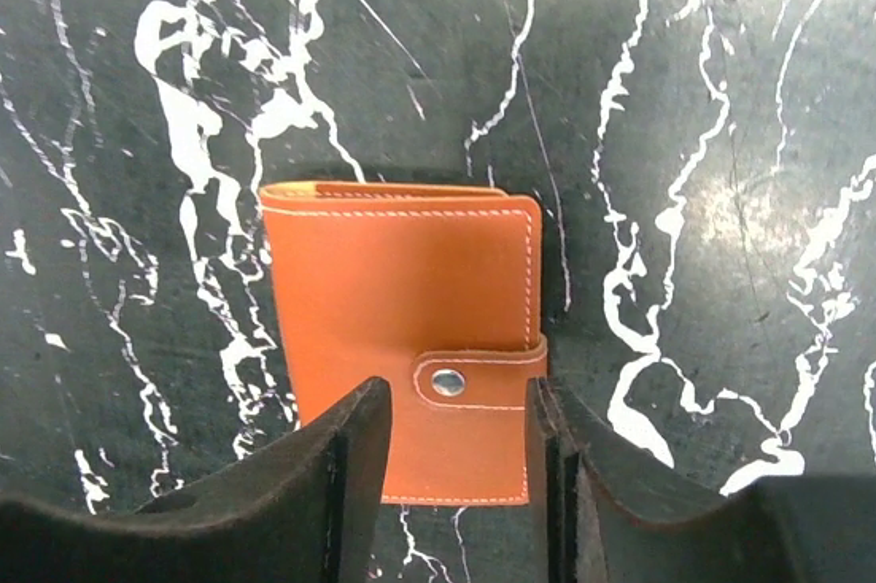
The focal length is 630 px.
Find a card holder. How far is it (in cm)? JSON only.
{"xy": [406, 283], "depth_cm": 17.2}
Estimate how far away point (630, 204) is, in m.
0.171
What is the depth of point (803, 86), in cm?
15.1
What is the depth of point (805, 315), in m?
0.176
